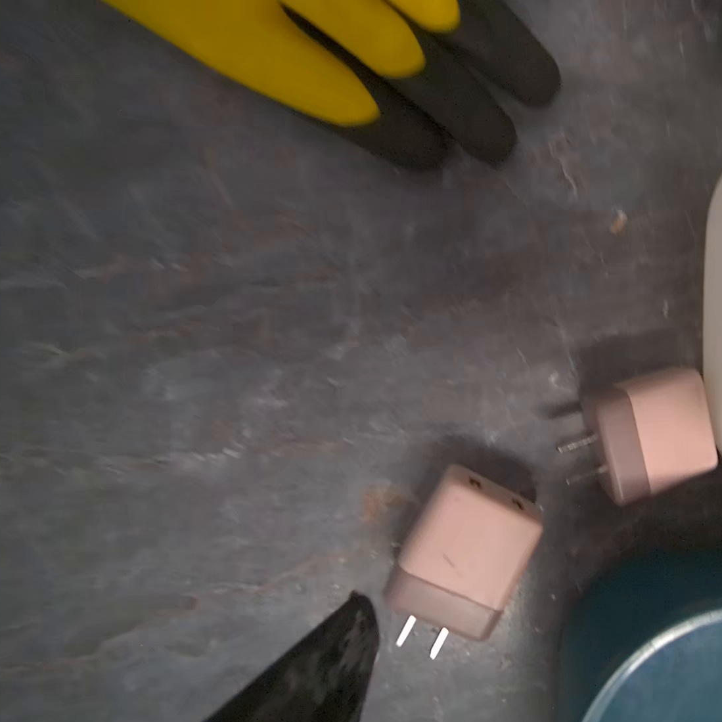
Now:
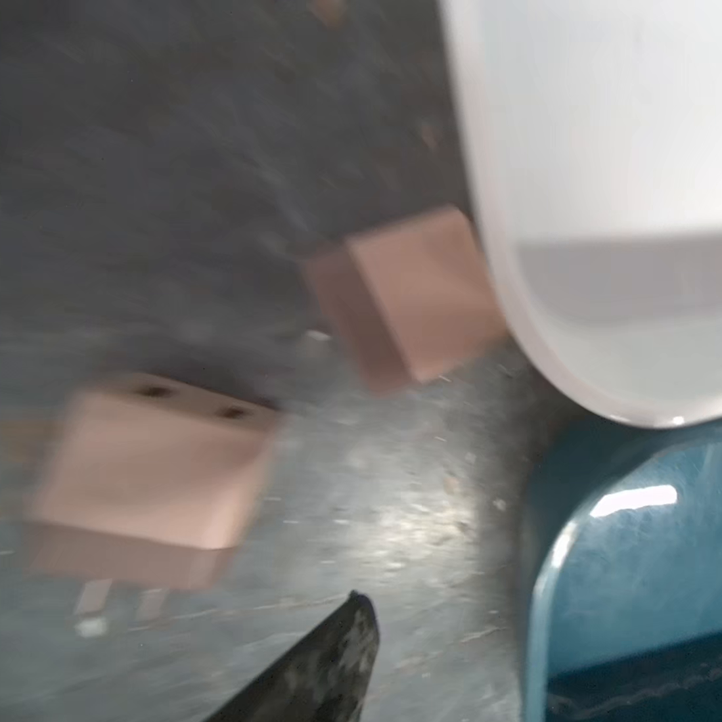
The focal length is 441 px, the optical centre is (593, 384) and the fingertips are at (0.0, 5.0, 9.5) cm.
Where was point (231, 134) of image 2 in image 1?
[544, 304]
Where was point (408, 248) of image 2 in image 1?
[663, 397]
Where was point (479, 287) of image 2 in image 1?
[705, 430]
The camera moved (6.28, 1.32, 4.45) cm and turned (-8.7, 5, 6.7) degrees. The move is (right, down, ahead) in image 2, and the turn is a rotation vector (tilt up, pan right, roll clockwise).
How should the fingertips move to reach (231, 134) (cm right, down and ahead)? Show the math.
Same point in image 1: (544, 304)
Lens distortion: small
Without the rotation = (544, 304) rotated by (8.7, -5, -6.7) degrees = (488, 240)
Parallax in x = 488 - 231 = 257 px
Pixels from centre = 488 - 593 = -105 px
Depth = (focal length · move right - pixels from centre · move ahead) / parallax = (441 · 6.28 - (-105) · 4.45) / 257 = (2769.48 - (-467.25)) / 257 = 3236.73 / 257 = 12.6 cm
Right of the camera ≈ -10.4 cm
Down from the camera ≈ -6.7 cm
From the fingertips = (right, down, depth) - fingertips = (-10.4, -6.7, 12.6) - (0.0, 5.0, 9.5) = (-10.4, -11.7, 3.1) cm
Between the fingers? no
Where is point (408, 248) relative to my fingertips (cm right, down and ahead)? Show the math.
Same point in image 1: (663, 397)
Lens distortion: small
Without the rotation = (663, 397) rotated by (8.7, -5, -6.7) degrees = (622, 324)
Parallax in x = 622 - 408 = 214 px
Pixels from centre = 622 - 593 = 29 px
Depth = (focal length · move right - pixels from centre · move ahead) / parallax = (441 · 6.28 - 29 · 4.45) / 214 = (2769.48 - 129.05) / 214 = 2640.43 / 214 = 12.3 cm
Right of the camera ≈ -5.2 cm
Down from the camera ≈ -3.5 cm
From the fingertips = (right, down, depth) - fingertips = (-5.2, -3.5, 12.3) - (0.0, 5.0, 9.5) = (-5.2, -8.5, 2.8) cm
Between the fingers? no
